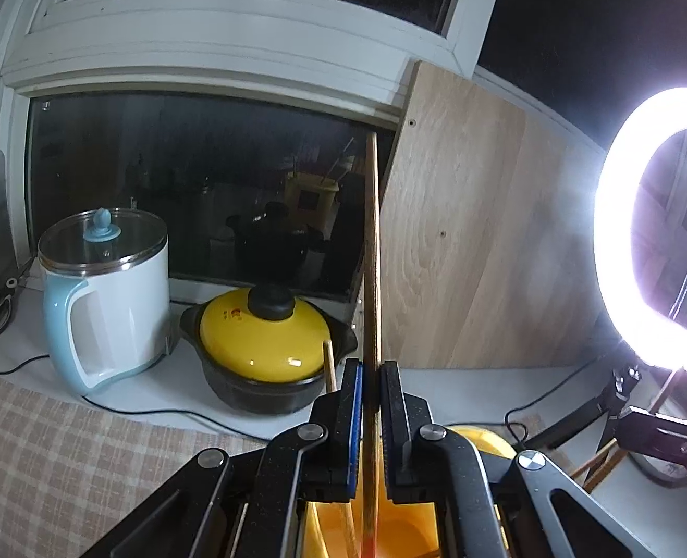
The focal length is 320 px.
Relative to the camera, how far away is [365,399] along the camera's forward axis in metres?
0.107

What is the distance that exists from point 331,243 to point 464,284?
20.9cm

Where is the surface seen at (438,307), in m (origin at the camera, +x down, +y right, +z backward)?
(0.040, 0.133, -0.435)

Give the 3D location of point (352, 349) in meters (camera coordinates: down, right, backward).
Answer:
(0.079, 0.009, -0.357)

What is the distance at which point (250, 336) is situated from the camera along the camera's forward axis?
29.8cm

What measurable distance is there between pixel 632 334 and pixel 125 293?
1.557 ft

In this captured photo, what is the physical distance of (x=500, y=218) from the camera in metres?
0.401

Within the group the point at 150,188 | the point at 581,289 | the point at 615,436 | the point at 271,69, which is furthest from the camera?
the point at 581,289

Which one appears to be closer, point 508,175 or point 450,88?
point 450,88

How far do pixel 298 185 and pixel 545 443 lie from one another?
1.496ft

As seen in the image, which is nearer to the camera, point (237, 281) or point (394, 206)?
point (394, 206)

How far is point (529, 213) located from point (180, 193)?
513 mm

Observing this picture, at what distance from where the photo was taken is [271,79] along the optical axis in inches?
12.55

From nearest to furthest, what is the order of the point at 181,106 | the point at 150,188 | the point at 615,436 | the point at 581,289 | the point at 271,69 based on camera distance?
the point at 615,436, the point at 271,69, the point at 181,106, the point at 150,188, the point at 581,289

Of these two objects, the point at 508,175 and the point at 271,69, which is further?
the point at 508,175

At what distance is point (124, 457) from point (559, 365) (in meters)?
0.764

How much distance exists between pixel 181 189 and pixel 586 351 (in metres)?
0.948

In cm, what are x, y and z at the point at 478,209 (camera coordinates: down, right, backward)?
(-9.4, 17.6, -39.1)

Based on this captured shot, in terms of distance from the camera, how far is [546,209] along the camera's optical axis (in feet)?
1.347

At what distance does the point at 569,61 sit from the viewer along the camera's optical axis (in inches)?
14.65

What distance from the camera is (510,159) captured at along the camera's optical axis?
37.2 centimetres

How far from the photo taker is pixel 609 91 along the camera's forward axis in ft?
1.317

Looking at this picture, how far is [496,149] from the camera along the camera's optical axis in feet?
1.191
